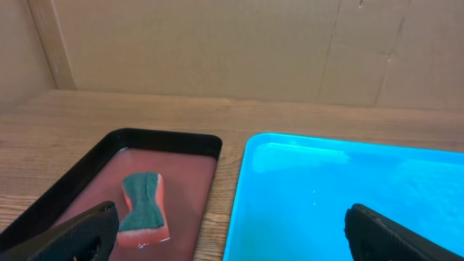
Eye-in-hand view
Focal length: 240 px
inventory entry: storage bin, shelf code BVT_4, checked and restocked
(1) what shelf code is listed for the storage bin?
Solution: BVT_4
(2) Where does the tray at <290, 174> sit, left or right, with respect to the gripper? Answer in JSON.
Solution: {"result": "right"}
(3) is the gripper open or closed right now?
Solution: it's open, with its fingers wide apart.
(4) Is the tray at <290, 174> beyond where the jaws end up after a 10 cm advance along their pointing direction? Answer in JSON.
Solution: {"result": true}
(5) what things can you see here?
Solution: there's a black-rimmed tray with a small green and pinkish item in it, a bright blue tray, a wooden surface, a tan panel behind and two dark gripper fingers.
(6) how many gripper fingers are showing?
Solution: two
